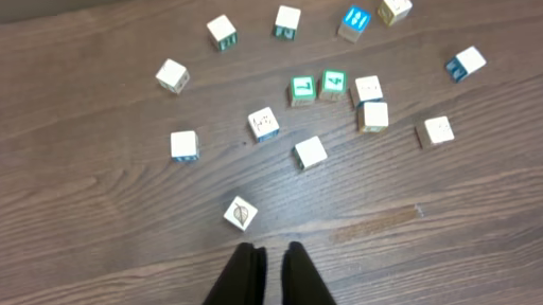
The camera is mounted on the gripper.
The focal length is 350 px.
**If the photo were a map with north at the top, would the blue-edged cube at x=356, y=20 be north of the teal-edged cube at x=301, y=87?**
yes

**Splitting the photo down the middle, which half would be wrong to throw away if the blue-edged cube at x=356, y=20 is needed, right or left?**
right

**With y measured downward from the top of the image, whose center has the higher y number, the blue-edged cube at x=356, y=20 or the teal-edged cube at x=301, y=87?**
the teal-edged cube

